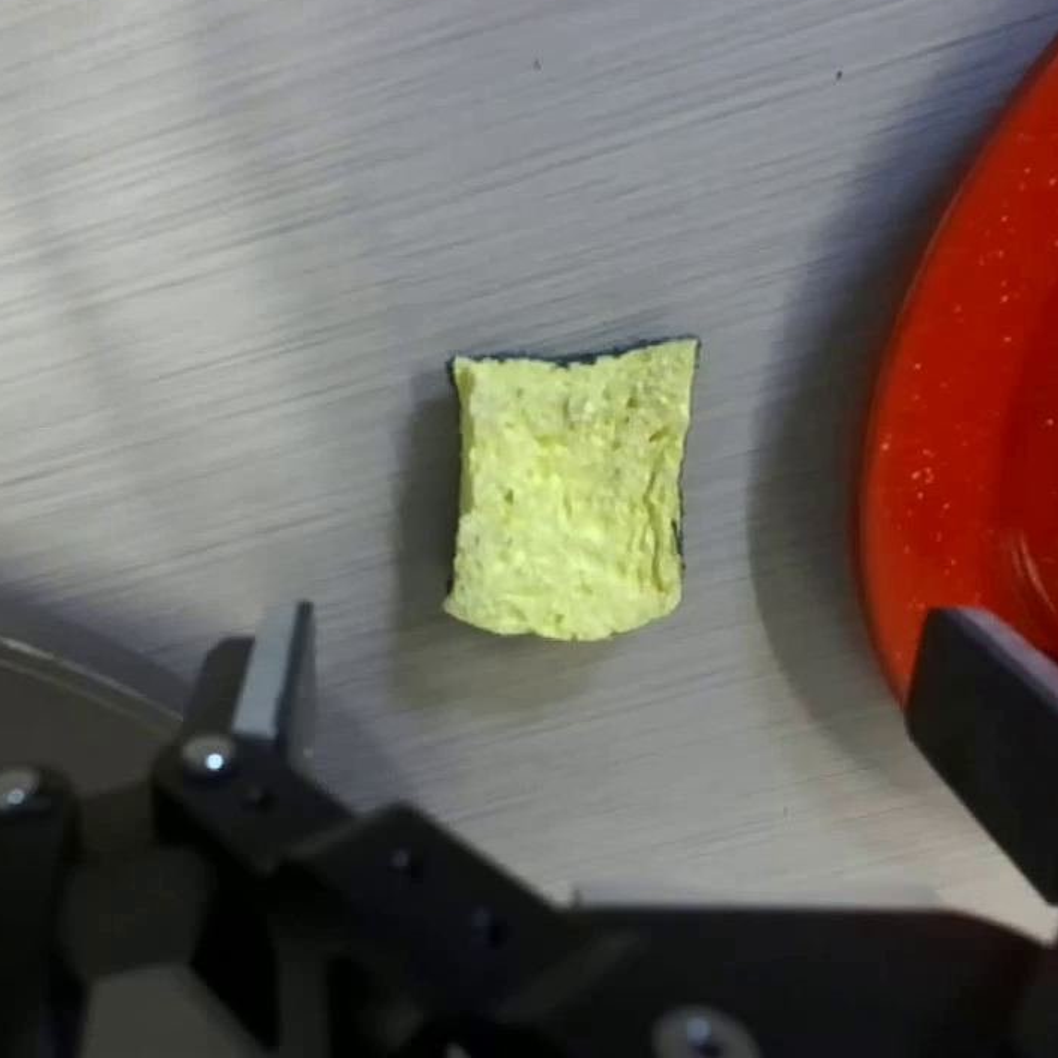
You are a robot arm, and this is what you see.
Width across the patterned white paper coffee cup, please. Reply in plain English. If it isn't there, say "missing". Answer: missing
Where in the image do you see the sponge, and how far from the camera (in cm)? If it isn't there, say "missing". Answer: [568, 497], 24.1 cm
